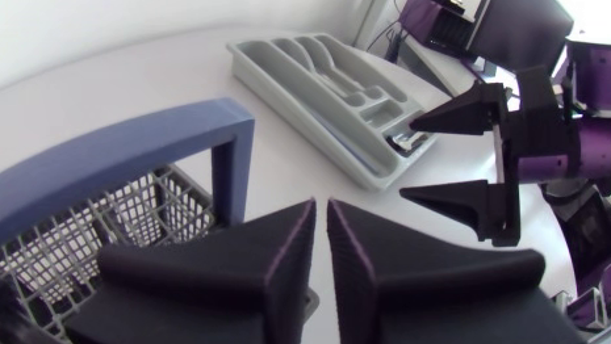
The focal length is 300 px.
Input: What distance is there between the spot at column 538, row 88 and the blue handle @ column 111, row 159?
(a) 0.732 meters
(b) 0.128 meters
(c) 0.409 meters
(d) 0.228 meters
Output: d
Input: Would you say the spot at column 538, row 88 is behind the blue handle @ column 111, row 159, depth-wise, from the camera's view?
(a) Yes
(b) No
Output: a
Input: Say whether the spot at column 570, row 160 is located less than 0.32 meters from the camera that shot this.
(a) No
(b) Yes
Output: b
